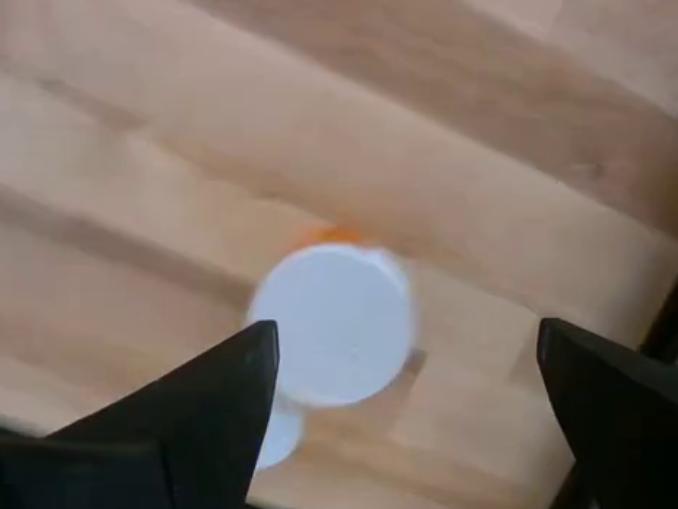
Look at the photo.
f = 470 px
The distance between the lens and the spot at x=667, y=16 is 17 centimetres.
The distance of the spot at x=595, y=48 from the spot at x=667, y=16 is about 3 centimetres.
The estimated depth of the spot at x=325, y=255 from the camera is 12 centimetres.
The Euclidean distance from the spot at x=131, y=331 to the spot at x=325, y=255 measures 11 centimetres.
The z-distance from the camera to the spot at x=131, y=331 is 20 centimetres.
The depth of the spot at x=464, y=492 is 21 centimetres.
The camera sees the spot at x=573, y=126 at a depth of 17 centimetres.
